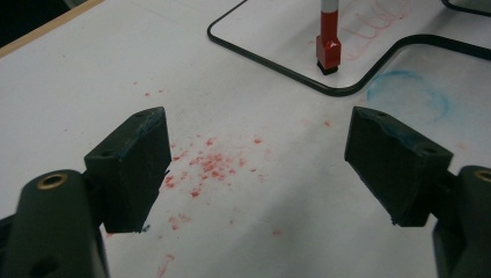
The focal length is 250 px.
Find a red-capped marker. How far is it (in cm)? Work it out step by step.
Pixel: (328, 51)
Opposite edges: (316, 37), (336, 37)
Span in the image = 336 − 316 = 20 px
Actual span ≈ 1.3 cm
Depth = focal length × actual span ÷ span in the image = 250 × 1.3 ÷ 20 = 16.2 cm
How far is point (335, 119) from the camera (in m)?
0.16
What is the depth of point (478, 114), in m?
0.14
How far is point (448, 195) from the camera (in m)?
0.07
